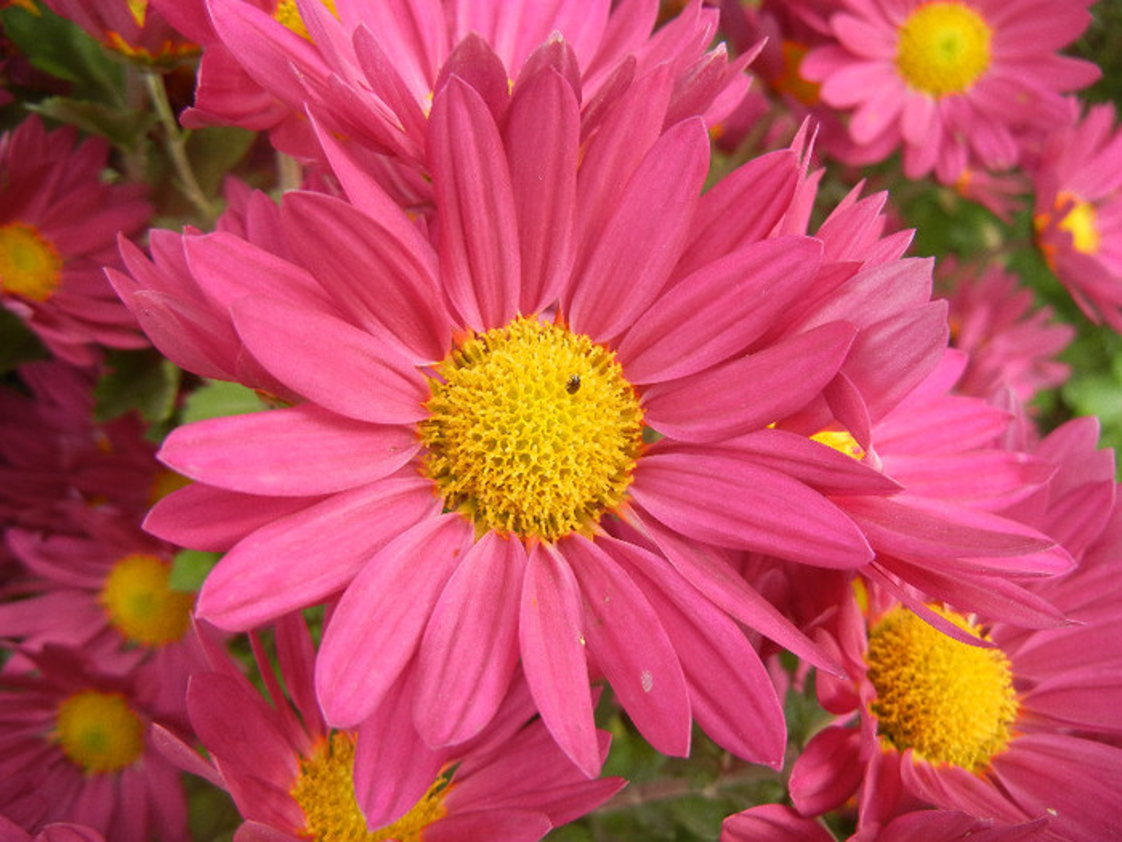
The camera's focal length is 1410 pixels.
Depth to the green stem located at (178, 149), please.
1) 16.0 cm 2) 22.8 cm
1

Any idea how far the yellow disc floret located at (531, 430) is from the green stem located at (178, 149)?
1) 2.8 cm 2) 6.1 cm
2

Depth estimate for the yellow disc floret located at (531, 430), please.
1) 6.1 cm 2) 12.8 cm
2

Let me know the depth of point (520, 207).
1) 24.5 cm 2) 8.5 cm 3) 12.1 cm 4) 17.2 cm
3

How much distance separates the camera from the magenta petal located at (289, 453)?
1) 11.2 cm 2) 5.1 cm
1

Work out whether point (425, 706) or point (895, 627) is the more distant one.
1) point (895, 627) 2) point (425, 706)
1

